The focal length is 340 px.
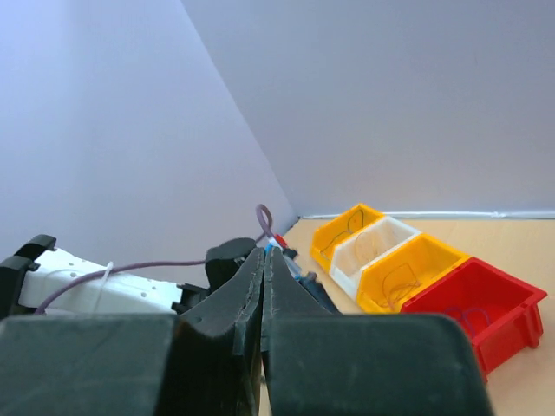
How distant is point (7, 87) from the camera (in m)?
0.68

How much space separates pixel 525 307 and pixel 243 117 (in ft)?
2.80

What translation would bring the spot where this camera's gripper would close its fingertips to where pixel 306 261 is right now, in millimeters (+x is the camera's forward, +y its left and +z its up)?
(747, -76, -113)

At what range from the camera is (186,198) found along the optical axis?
36.53 inches

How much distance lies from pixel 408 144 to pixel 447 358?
80.8 cm

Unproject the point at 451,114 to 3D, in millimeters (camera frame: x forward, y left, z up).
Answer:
(675, -342, 190)

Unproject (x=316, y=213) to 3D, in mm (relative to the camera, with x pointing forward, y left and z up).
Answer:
(1129, -121, -10)

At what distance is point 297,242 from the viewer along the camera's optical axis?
1.01 metres

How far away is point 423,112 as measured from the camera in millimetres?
706

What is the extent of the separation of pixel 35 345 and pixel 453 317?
0.61 m

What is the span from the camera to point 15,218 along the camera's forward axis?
68.5 cm

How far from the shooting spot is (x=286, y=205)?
3.815 feet

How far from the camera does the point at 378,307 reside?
1.903 feet

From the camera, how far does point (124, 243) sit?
0.82 m

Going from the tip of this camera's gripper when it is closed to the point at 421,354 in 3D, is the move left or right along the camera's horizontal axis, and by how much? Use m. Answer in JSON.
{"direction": "right", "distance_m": 0.019}

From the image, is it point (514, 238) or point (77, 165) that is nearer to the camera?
point (514, 238)

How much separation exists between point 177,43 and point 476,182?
813 mm

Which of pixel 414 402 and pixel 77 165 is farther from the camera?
pixel 77 165

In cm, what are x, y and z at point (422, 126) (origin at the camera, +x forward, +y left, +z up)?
(72.6, -30.5, 18.0)

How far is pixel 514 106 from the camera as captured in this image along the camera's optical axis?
59.8cm

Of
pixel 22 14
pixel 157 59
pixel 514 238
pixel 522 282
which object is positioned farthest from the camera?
pixel 157 59

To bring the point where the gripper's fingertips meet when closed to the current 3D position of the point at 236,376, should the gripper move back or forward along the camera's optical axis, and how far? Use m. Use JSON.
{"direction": "back", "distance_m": 0.091}

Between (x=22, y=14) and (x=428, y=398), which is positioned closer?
(x=428, y=398)

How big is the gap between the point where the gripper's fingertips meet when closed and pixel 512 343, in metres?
0.45

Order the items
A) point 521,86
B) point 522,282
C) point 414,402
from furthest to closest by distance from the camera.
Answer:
point 521,86 > point 522,282 > point 414,402

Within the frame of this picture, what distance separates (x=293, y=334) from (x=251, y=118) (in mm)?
1054

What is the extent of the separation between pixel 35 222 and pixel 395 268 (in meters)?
0.73
